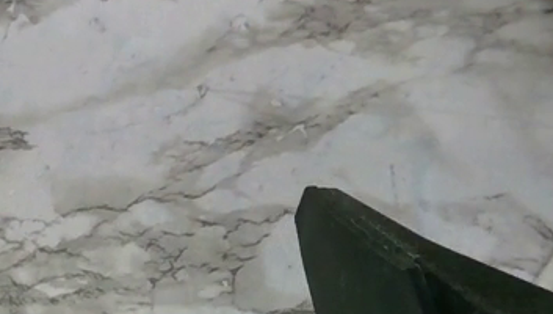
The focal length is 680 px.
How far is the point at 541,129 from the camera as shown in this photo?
354mm

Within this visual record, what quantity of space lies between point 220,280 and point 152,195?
0.057 metres

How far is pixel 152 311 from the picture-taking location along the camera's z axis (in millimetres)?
341

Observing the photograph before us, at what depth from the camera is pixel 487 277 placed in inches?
4.07

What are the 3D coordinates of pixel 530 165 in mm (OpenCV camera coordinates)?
(116, 3, 350)

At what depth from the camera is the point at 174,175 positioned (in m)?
0.361

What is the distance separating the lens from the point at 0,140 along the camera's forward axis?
0.375 m

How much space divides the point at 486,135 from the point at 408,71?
4.9 centimetres

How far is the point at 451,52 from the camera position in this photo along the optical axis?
36.9 centimetres

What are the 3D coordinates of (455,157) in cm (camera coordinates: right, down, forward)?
(8.4, 0.0, 35.4)

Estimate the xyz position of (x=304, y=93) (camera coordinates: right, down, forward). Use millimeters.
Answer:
(14, -34, 369)

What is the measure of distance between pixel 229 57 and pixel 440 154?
0.393ft

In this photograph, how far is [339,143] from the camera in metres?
0.360

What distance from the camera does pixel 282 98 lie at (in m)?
0.369

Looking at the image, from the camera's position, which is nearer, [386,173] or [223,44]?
[386,173]

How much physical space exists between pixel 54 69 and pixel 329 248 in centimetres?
29.5

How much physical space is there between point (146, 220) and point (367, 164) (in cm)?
11.6

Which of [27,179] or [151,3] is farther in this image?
[151,3]

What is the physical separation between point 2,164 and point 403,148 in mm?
218

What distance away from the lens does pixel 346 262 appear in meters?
0.127
